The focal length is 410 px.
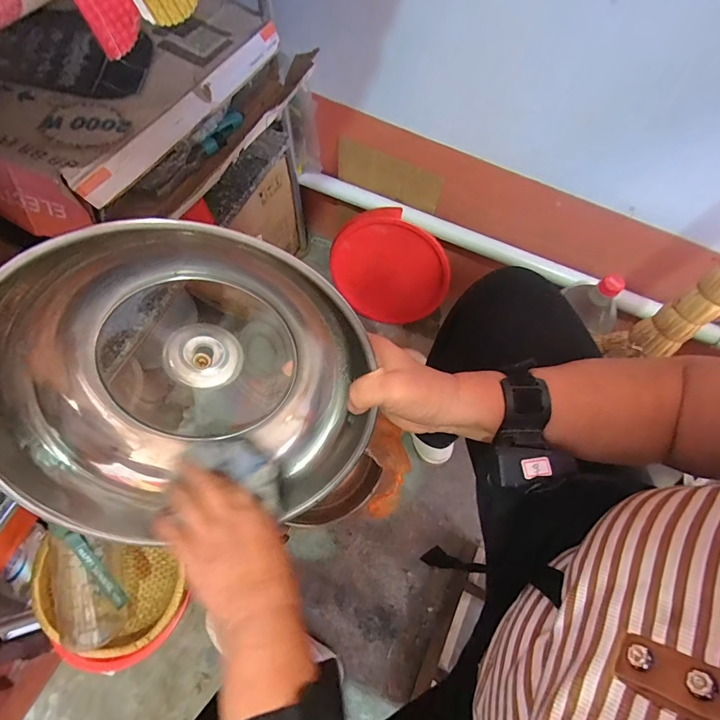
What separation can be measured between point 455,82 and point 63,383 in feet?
2.020

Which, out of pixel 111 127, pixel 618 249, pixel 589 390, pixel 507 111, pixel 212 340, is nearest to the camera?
pixel 589 390

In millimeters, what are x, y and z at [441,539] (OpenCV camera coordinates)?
(147, 322, 733)

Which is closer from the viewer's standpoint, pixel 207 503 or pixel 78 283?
pixel 78 283

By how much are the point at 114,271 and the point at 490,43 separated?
0.442 metres

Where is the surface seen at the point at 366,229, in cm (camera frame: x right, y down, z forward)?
(1.1, -24.3, 75.9)

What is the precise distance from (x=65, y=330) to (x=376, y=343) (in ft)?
0.738

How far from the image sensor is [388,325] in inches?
34.01

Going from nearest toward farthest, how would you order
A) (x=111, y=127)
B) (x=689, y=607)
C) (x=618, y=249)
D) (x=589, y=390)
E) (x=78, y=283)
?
(x=689, y=607) → (x=78, y=283) → (x=589, y=390) → (x=111, y=127) → (x=618, y=249)

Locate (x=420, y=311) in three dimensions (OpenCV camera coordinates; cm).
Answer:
(12.8, -10.3, 86.5)

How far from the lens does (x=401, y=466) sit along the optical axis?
556mm

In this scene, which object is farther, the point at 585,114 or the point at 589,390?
the point at 585,114

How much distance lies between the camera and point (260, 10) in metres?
0.535

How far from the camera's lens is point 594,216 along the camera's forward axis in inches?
24.25

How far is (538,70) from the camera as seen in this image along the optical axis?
0.435 m

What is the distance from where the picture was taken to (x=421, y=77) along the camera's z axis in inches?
24.22

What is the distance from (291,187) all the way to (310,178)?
0.135 feet

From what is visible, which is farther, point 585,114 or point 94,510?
point 585,114

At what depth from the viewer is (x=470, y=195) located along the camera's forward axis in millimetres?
664

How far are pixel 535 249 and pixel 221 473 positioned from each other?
61.1 centimetres

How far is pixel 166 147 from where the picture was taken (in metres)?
0.414

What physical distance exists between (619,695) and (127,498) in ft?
1.131

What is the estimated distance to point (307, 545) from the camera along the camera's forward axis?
0.718 meters
